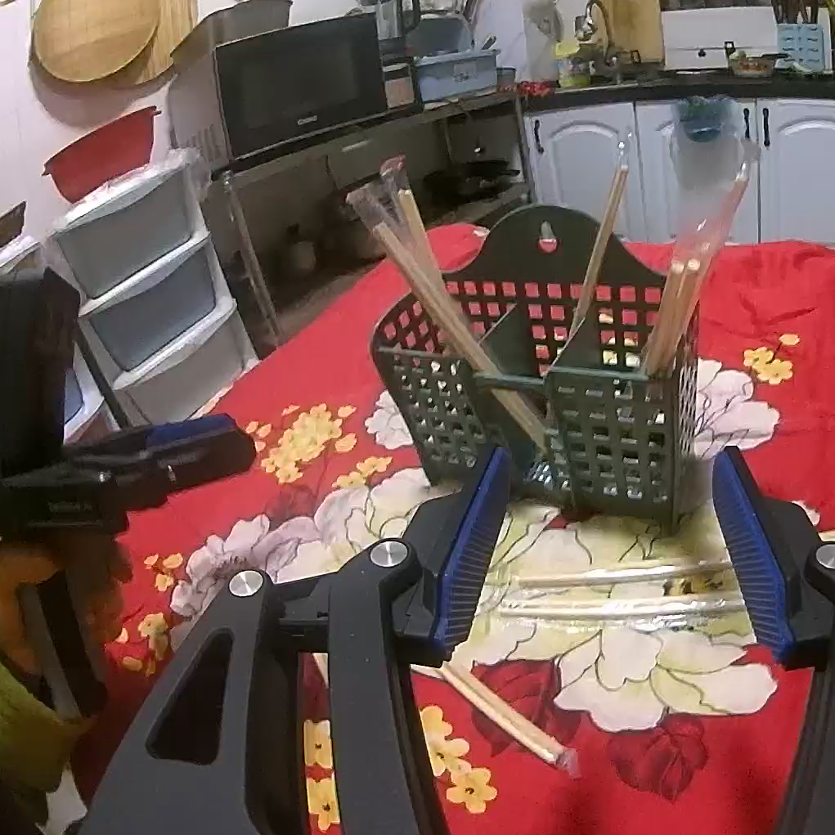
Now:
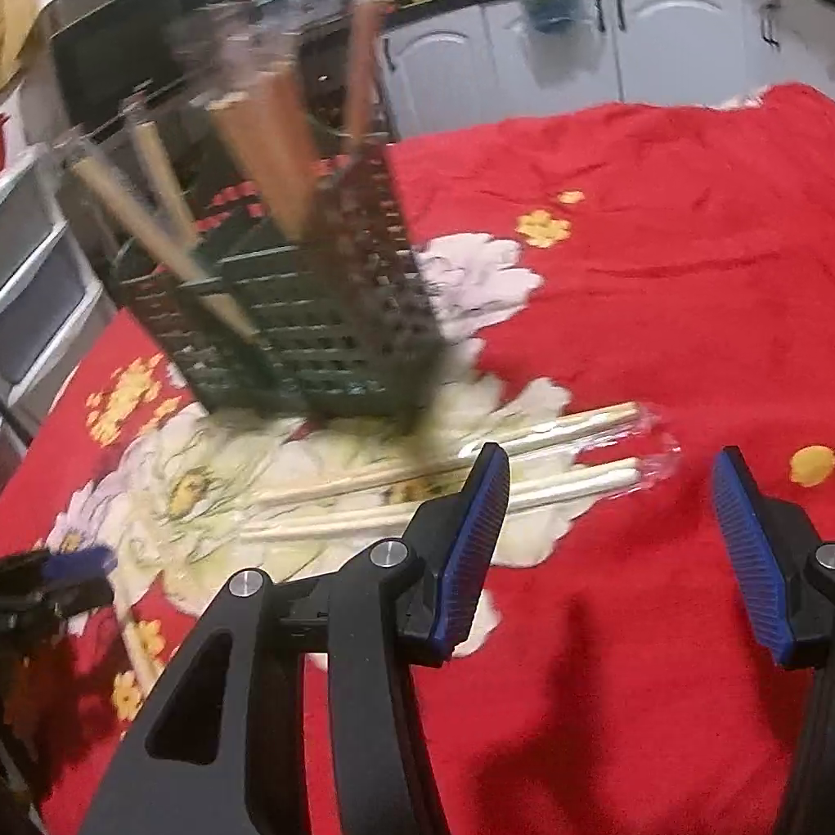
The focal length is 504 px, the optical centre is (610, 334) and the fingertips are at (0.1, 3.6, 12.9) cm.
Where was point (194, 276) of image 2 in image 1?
[487, 367]
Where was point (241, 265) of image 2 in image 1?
[570, 378]
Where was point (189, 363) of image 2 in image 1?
[424, 434]
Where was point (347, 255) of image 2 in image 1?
[679, 390]
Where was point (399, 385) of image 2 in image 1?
[675, 495]
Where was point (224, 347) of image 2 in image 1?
[498, 436]
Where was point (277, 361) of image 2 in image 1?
[562, 459]
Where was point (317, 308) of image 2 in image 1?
[636, 427]
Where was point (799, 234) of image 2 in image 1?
out of view
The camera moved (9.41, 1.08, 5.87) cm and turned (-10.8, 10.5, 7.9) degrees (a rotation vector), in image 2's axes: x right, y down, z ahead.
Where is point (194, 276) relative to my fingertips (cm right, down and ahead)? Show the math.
In image 1: (487, 367)
Lens distortion: too large to triangulate
Depth by eye ~ 18.3 cm
Right of the camera ~ -20.5 cm
Down from the camera ~ -2.9 cm
From the fingertips = (right, down, depth) - fingertips = (-20.5, -2.9, 18.3) - (0.1, 3.6, 12.9) = (-20.6, -6.5, 5.4) cm
If I closed now, would that point be between the fingertips? no
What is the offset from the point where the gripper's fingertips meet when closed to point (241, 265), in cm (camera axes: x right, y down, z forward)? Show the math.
In image 1: (570, 378)
Lens distortion: too large to triangulate
Depth by eye ~ 16.5 cm
Right of the camera ~ -15.2 cm
Down from the camera ~ -2.8 cm
From the fingertips = (right, down, depth) - fingertips = (-15.2, -2.8, 16.5) - (0.1, 3.6, 12.9) = (-15.3, -6.4, 3.6) cm
If I closed now, would that point be between the fingertips? no
